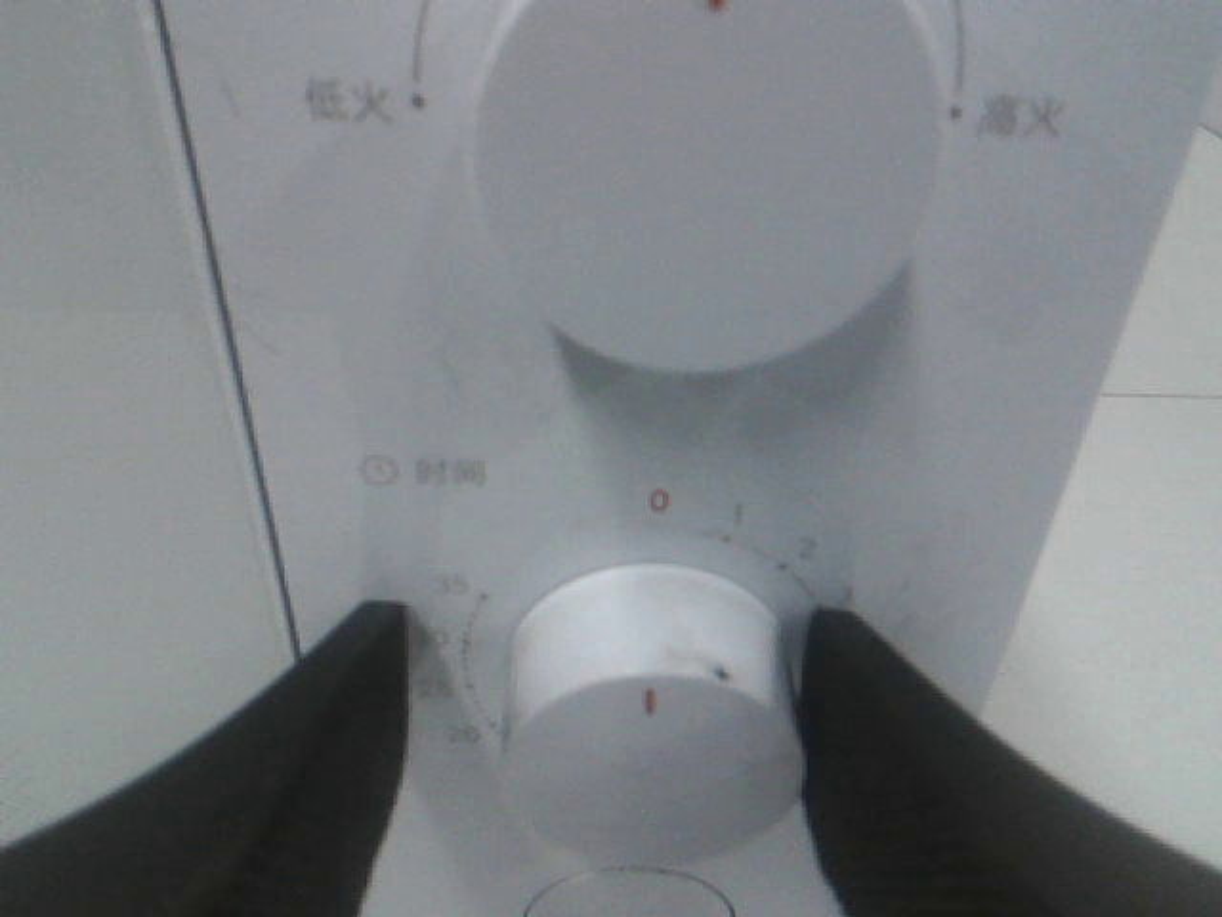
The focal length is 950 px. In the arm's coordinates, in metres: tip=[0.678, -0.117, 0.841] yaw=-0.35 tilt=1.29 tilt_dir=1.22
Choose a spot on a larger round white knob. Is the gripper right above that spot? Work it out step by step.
Larger round white knob: at (707, 172)
Where the gripper would land: (613, 672)
Error right in the image ≈ 0.004 m
Error up in the image ≈ -0.007 m, after correcting for the viewing angle (in raw pixels, the point is above the landing spot)
Image right, in the arm's axes = (cos(yaw), sin(yaw)) = (cos(-0.35), sin(-0.35)) = (0.939, -0.343)
Image up, in the arm's axes = (-sin(yaw), cos(yaw)) = (0.343, 0.939)
Move = error right × image right + error up × image up = 0.004 × (0.939, -0.343) + (-0.007) × (0.343, 0.939) = (0.001, -0.008) m
Target = tip + move = (0.678, -0.117) + (0.001, -0.008) = (0.679, -0.125) m
Length of the move = √(0.001² + (-0.008)²) = 0.008 m
Lined up (within 0.02 m)? 0.008 < 0.02, so yes
